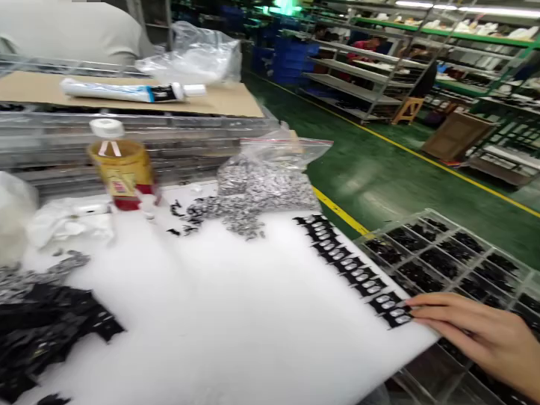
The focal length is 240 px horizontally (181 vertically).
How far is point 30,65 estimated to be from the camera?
0.519 meters

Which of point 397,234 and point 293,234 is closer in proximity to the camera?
point 293,234

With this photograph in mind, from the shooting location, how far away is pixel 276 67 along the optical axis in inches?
157.04

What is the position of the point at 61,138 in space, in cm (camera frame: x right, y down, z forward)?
(-30.2, -12.3, 34.8)

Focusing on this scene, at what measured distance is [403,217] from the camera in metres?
1.692

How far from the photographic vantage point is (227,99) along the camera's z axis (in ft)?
1.516

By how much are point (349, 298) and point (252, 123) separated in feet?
1.318

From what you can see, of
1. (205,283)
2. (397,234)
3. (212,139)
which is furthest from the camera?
(397,234)

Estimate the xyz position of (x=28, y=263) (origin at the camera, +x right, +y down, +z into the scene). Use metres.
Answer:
(-0.290, 0.097, 0.287)

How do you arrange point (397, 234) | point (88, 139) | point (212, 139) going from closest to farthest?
point (88, 139), point (212, 139), point (397, 234)

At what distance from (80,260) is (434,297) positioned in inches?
17.68

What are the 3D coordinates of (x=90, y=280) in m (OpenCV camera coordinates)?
(-0.214, 0.124, 0.284)

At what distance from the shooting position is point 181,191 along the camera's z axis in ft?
1.504

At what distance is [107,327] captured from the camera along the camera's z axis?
0.775 ft

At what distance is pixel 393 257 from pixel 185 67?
2.454 ft

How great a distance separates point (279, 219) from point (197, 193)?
174mm

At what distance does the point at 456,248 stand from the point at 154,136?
2.833ft

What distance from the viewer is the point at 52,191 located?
1.263ft

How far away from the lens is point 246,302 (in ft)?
0.946

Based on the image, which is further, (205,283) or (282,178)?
(282,178)

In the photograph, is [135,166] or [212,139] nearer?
[135,166]

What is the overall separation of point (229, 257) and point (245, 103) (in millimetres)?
376

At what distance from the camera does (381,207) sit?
5.835 feet
